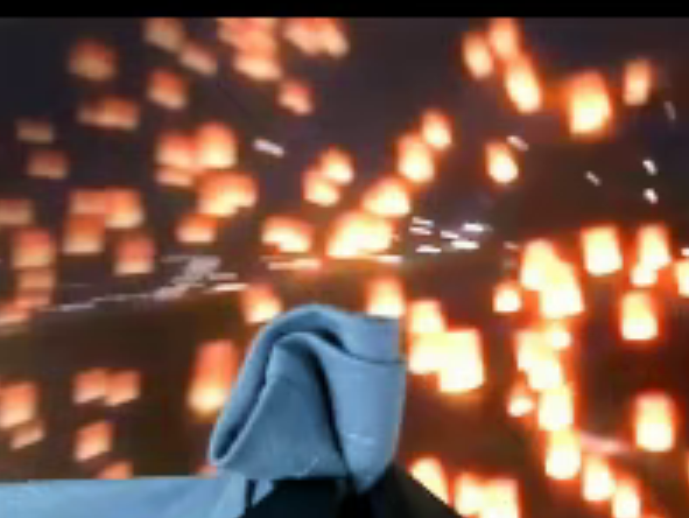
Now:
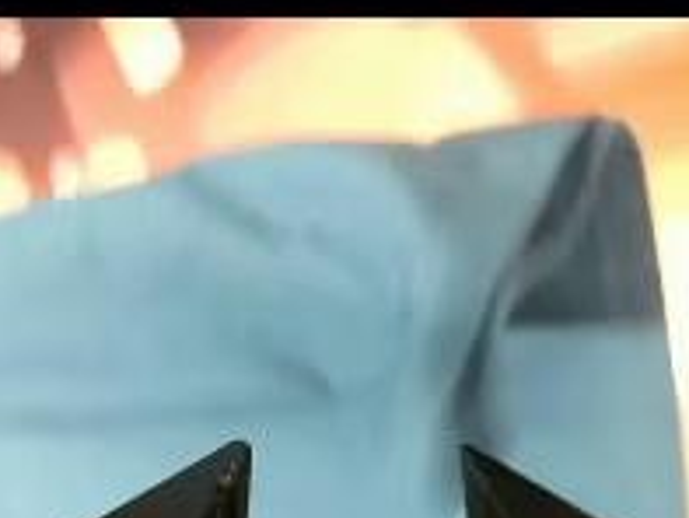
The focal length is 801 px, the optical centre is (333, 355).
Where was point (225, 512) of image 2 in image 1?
on the gripper
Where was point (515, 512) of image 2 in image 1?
on the gripper
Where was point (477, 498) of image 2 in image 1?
on the gripper
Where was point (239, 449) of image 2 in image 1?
on the gripper
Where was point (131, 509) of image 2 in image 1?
on the gripper
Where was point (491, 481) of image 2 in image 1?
on the gripper
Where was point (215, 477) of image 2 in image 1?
on the gripper
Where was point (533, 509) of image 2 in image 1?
on the gripper
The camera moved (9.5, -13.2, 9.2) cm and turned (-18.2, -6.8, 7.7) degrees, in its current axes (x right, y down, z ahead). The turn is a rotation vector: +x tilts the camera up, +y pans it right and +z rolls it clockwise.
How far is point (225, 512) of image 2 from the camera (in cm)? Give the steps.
Same point in image 1: it moves with the camera, so can't triangulate
Depth ~ 14.6 cm
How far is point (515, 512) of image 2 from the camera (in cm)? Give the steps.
Same point in image 1: it moves with the camera, so can't triangulate
Depth ~ 12.5 cm
